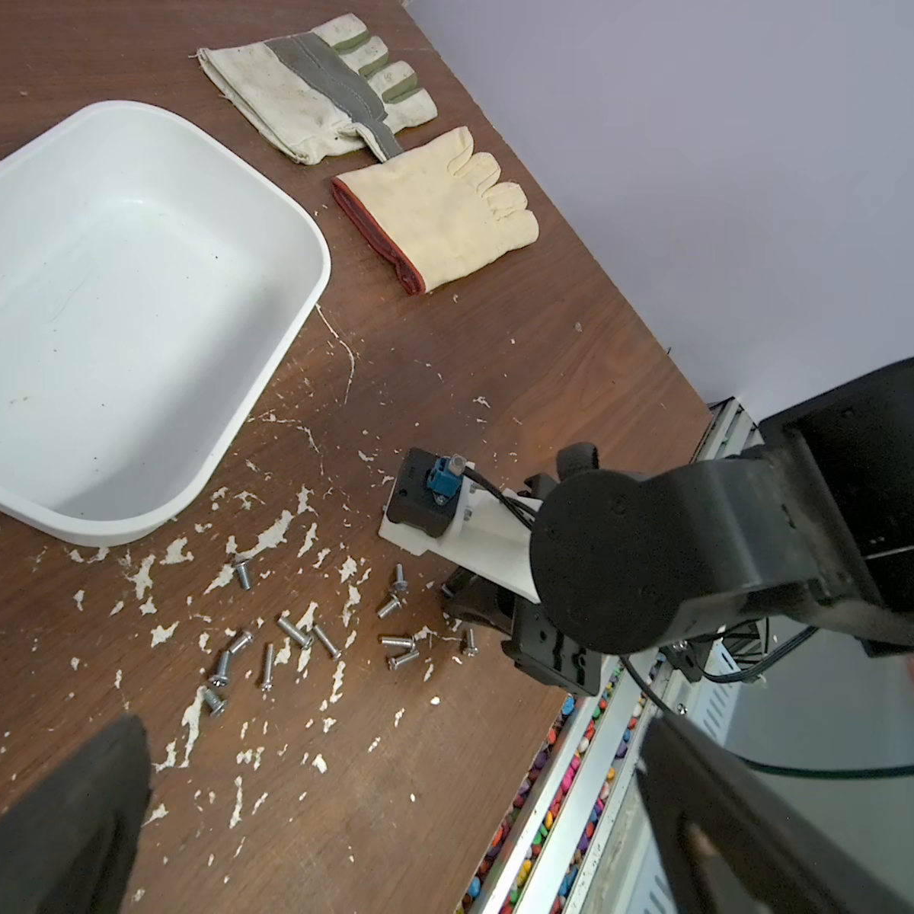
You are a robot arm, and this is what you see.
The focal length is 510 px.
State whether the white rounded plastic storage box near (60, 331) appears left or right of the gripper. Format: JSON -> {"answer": "left"}
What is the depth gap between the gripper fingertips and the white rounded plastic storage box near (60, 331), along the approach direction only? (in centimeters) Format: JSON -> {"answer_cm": 23.3}
